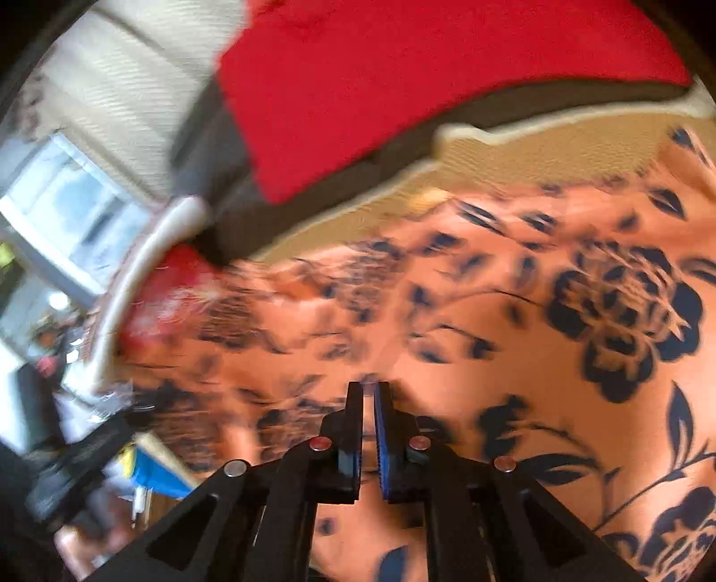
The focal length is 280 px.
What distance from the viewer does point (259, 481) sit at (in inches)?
2.48

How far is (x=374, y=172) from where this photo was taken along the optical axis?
0.392m

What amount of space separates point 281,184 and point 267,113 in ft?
0.500

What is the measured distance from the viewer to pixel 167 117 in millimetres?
628

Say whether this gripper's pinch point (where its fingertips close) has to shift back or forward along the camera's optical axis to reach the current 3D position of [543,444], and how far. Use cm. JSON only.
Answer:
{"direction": "back", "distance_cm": 3.9}

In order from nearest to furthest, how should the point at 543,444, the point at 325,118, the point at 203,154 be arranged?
the point at 543,444
the point at 325,118
the point at 203,154

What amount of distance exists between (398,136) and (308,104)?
0.173 meters

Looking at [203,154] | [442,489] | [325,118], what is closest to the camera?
[442,489]

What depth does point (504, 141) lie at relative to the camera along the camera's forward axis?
22.2 centimetres

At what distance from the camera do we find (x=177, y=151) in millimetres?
611

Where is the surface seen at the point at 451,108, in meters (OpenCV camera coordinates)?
(0.118, -0.275, 0.276)

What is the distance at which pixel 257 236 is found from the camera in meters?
0.561

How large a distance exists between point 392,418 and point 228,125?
672 mm

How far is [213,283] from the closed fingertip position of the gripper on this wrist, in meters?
0.632

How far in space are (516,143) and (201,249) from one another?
0.733m

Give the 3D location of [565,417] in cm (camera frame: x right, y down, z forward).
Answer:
(8.8, 4.4, 9.0)

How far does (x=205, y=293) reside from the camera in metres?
0.599

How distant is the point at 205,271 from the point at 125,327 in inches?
9.92

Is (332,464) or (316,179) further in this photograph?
(316,179)

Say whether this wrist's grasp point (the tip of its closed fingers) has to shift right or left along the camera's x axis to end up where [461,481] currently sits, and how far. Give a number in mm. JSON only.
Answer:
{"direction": "right", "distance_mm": 25}

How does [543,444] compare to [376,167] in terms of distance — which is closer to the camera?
[543,444]

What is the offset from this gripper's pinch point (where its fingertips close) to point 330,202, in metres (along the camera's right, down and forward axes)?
(-0.057, -0.232, 0.321)

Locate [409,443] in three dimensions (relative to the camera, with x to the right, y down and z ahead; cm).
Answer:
(1.4, 3.9, 7.8)

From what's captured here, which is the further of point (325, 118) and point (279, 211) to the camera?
point (279, 211)

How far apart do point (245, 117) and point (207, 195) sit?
0.936ft

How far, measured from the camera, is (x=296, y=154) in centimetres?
41.2

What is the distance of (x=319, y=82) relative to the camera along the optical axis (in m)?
0.327
